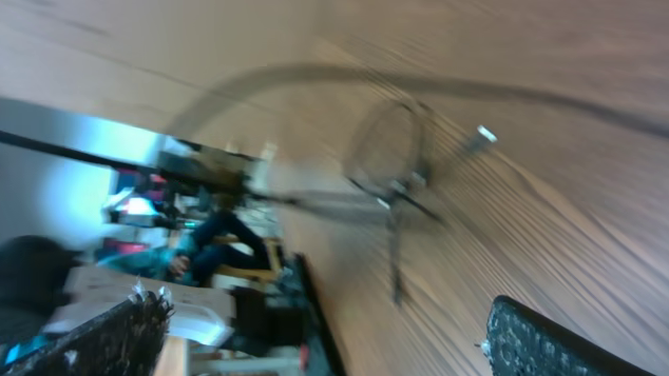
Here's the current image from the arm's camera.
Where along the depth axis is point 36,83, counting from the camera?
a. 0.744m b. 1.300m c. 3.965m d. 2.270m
a
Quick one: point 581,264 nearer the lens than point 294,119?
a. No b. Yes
b
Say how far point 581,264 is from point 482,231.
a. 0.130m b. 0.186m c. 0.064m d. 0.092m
d
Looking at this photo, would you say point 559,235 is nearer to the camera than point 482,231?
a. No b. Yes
b
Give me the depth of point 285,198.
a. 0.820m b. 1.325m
a
